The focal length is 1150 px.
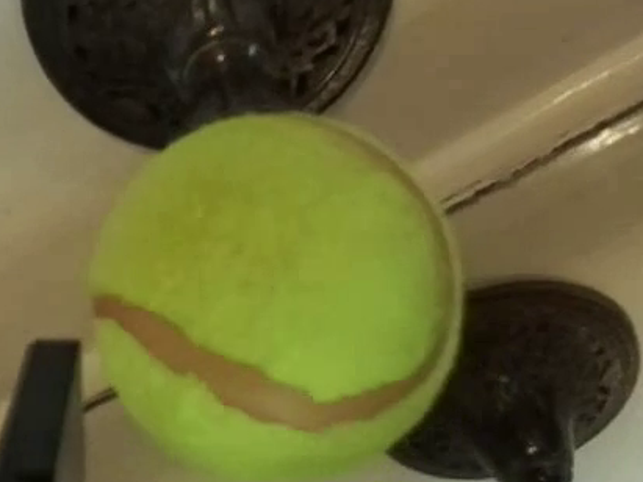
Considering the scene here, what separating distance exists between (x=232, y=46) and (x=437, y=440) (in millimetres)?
186

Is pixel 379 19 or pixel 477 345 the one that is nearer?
pixel 379 19

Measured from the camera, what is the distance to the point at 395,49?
0.30m

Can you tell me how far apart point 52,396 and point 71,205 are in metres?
0.19

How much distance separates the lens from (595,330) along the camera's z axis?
0.38 metres

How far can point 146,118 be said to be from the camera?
0.29 metres

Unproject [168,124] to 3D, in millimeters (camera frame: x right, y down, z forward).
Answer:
(-39, -30, 288)

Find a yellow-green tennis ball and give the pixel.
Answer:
[274,298]

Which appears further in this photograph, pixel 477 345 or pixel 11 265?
pixel 477 345

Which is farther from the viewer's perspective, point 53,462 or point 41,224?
point 41,224

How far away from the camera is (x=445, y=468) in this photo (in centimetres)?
40.7

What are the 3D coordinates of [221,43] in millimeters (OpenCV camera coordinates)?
(-22, -44, 253)

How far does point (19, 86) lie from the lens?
0.29 m

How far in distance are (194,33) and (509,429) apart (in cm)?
18.3

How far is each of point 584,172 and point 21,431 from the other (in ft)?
0.80

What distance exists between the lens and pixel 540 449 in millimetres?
373

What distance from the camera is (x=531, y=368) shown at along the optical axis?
0.38m

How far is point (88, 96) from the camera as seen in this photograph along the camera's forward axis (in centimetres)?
28.4
